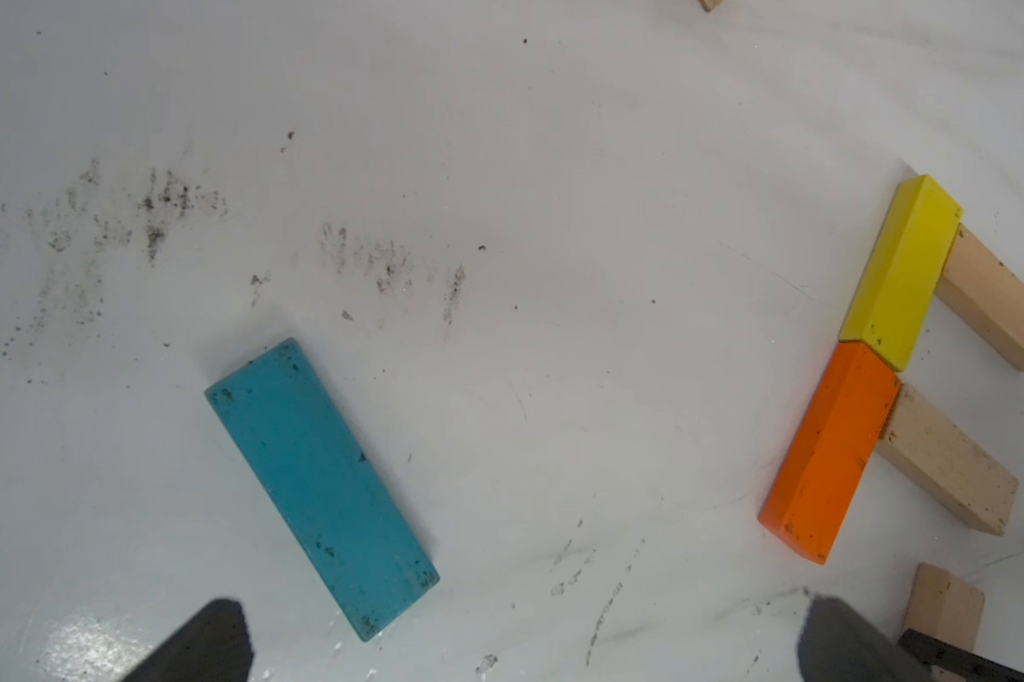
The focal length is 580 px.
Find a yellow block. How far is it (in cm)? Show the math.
Position in the image: (905, 273)
Edge pixels: (872, 351), (939, 185)
Size in pixels = √((939 − 872)² + (351 − 185)²) = 179 px
Actual size ≈ 8.9 cm
Depth = focal length × actual size ÷ size in pixels = 580 × 8.9 ÷ 179 = 28.8 cm
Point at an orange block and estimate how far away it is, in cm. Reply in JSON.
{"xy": [833, 452], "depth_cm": 25.1}
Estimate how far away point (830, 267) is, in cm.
27.8
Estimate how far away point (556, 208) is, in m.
0.232
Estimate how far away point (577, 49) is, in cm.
24.1
